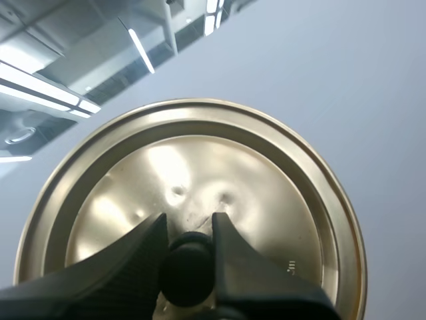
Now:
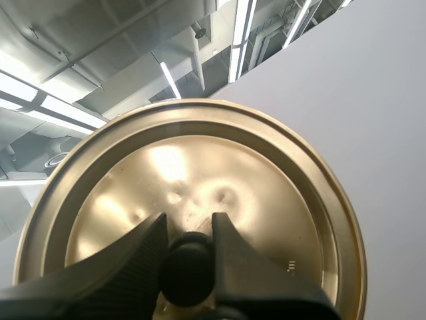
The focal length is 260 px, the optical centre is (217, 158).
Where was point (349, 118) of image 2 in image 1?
[323, 85]
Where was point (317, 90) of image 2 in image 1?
[291, 56]
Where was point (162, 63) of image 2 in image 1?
[131, 30]
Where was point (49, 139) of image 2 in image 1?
[9, 113]
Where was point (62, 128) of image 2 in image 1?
[24, 101]
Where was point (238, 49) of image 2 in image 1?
[212, 16]
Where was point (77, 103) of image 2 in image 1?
[38, 73]
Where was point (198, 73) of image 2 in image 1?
[171, 44]
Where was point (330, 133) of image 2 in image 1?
[303, 100]
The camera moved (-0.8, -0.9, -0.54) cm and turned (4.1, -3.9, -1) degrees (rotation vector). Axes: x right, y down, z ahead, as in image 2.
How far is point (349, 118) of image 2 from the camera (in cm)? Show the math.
In image 1: (323, 85)
Lens distortion: small
Without the rotation = (323, 85) rotated by (-4.1, 3.9, 1) degrees = (343, 105)
Disparity in y = 105 - 118 = -13 px
Pixels from centre = 105 - 158 = -53 px
Depth = (focal length · move down - pixels from centre · move ahead) / disparity = (260 · (-0.9) - (-53) · (-0.54)) / (-13) = (-234 - 28.62) / (-13) = -262.62 / (-13) = 20.2 cm
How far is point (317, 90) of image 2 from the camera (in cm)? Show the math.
In image 1: (291, 56)
Lens distortion: small
Without the rotation = (291, 56) rotated by (-4.1, 3.9, 1) degrees = (310, 76)
Disparity in y = 76 - 90 = -14 px
Pixels from centre = 76 - 158 = -82 px
Depth = (focal length · move down - pixels from centre · move ahead) / disparity = (260 · (-0.9) - (-82) · (-0.54)) / (-14) = (-234 - 44.28) / (-14) = -278.28 / (-14) = 19.9 cm
